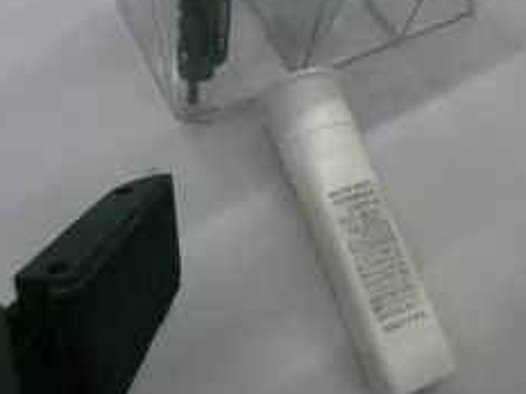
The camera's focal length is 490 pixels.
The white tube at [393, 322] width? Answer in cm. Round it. About 2 cm
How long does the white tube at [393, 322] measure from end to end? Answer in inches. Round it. About 3 in
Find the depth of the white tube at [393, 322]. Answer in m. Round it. About 0.12 m
